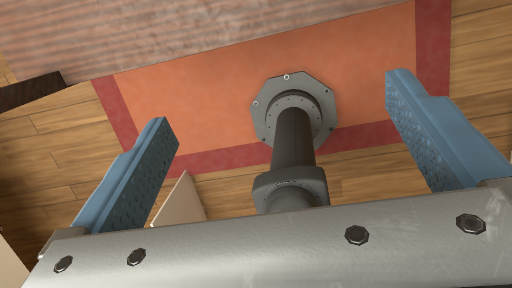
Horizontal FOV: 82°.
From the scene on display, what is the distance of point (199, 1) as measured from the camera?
0.707 meters

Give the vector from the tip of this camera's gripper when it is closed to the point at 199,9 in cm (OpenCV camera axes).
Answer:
(-14.4, -30.7, 56.1)

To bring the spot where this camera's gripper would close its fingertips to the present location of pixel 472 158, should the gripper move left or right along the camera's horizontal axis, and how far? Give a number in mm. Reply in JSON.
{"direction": "right", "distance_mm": 53}

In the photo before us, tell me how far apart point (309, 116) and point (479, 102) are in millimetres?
862

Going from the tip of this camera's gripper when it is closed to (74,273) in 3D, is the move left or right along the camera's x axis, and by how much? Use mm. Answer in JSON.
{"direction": "left", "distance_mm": 51}

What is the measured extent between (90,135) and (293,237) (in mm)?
2069

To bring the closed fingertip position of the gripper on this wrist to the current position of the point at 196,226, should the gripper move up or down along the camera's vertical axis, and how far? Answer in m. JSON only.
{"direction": "down", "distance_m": 0.037}

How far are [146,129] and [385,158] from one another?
1.735m

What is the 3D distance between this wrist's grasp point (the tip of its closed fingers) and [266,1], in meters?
0.622

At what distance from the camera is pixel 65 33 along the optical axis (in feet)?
2.551

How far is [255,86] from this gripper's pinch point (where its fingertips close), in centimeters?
144.8

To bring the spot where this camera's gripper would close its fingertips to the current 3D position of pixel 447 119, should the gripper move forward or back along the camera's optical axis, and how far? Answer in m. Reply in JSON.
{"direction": "back", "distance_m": 0.055}

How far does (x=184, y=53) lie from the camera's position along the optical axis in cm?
76.5

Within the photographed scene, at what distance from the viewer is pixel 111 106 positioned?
172.6cm

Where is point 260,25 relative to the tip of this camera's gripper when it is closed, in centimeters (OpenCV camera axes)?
(0.3, -26.8, 56.1)

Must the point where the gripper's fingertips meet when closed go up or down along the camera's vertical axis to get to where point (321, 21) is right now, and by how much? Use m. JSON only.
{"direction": "up", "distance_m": 0.270}

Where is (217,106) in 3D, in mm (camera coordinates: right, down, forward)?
(-213, -208, 1646)

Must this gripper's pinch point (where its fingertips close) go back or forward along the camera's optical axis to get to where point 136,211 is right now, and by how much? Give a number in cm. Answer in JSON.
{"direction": "back", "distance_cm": 3.3}

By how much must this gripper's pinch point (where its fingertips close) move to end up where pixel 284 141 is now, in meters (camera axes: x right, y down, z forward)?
(0.101, 0.007, 0.981)

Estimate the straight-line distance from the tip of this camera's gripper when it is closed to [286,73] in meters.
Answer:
1.421
